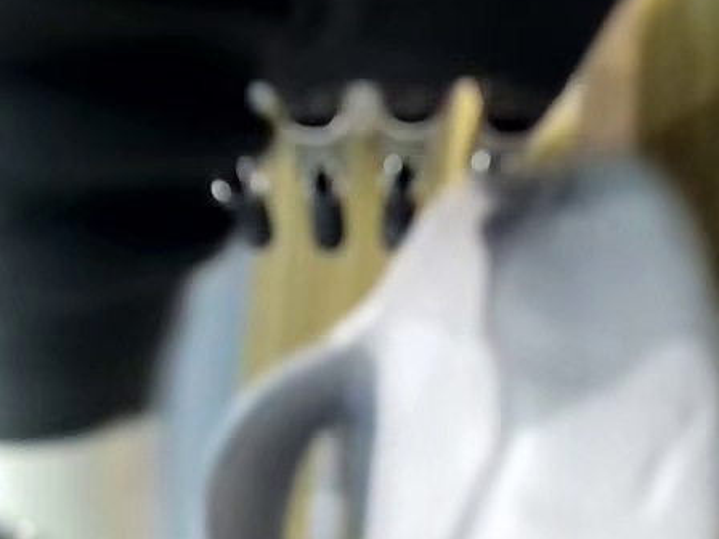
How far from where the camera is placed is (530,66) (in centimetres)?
7.9

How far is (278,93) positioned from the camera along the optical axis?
0.254ft

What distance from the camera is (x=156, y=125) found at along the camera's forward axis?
0.070 meters

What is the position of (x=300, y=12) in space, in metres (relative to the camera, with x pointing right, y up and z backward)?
(-0.007, 0.031, -0.066)

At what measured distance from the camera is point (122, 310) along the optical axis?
0.112 m

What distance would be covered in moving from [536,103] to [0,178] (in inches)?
3.41

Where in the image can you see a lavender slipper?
[525, 454]

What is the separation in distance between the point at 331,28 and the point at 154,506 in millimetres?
160

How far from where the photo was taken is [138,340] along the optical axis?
116 millimetres

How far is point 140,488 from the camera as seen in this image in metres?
0.153

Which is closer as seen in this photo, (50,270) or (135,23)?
(135,23)

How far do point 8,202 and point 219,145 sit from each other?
0.047m

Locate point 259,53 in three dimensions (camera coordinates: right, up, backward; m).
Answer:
(-0.013, 0.027, -0.070)

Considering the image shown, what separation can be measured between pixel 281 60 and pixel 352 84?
0.034 feet

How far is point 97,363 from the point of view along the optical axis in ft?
0.385

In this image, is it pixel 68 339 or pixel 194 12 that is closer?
pixel 194 12

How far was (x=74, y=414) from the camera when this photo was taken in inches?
4.72

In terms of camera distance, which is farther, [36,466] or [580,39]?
[36,466]
